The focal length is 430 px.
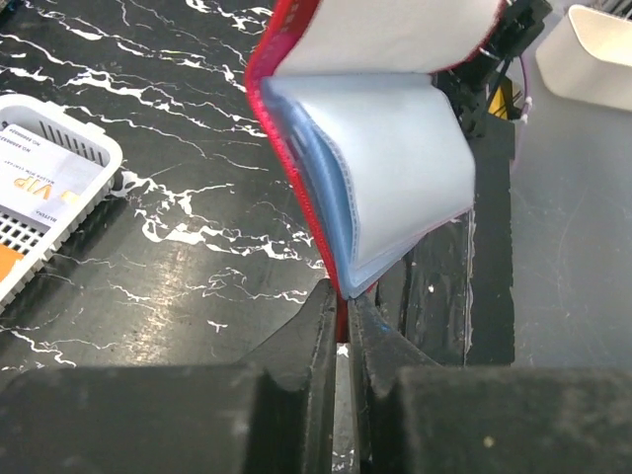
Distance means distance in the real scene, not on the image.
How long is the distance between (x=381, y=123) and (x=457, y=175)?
0.032 metres

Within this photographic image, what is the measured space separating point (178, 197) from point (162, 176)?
0.026m

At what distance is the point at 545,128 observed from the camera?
57.3 cm

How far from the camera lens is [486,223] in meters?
0.473

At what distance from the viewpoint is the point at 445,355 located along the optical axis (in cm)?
39.6

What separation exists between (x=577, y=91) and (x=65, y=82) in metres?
0.650

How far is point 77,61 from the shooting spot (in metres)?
0.428

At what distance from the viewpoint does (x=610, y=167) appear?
0.577 metres

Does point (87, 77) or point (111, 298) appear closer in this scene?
point (111, 298)

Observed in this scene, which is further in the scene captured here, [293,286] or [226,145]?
[226,145]

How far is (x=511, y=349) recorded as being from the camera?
413 millimetres

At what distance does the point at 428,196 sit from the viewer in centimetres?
12.9

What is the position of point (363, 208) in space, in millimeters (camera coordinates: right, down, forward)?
(13, -8, 117)

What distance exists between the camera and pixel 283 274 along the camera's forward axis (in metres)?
0.389

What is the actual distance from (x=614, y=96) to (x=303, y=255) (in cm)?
55.7

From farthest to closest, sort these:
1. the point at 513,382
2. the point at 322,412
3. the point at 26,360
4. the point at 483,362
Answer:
the point at 483,362 → the point at 26,360 → the point at 322,412 → the point at 513,382

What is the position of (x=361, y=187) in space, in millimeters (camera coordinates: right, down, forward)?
(13, -13, 116)
